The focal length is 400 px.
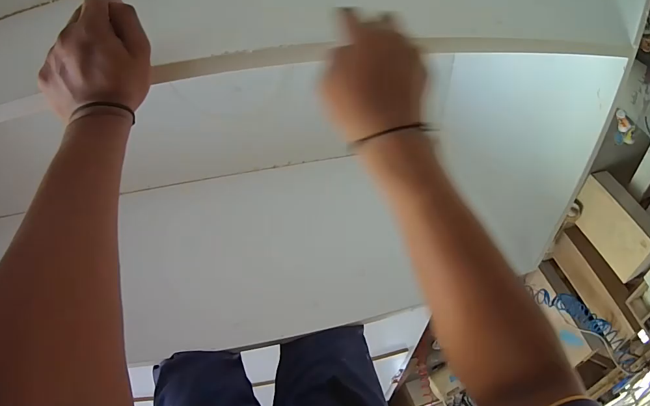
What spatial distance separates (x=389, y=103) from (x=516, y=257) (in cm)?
66.0

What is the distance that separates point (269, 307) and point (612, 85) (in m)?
0.678

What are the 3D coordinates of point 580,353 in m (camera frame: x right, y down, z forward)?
(1.338, 0.812, 1.701)

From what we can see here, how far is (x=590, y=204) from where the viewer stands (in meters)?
1.595

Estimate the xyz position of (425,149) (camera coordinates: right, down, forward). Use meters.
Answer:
(0.070, -0.037, 0.275)

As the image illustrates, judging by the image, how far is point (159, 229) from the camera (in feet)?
2.564

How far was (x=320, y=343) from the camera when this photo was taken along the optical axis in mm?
632

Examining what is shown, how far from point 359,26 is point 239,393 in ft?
1.704

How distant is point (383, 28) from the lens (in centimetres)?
29.0

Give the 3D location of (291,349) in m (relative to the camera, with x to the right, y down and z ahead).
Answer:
(-0.057, 0.249, 0.649)

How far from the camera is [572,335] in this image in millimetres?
1664

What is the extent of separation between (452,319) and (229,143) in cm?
77.6

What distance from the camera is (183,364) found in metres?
0.572

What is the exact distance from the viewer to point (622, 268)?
1443 mm

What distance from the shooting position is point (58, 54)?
0.779 ft

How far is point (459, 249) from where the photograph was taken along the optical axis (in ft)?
0.849
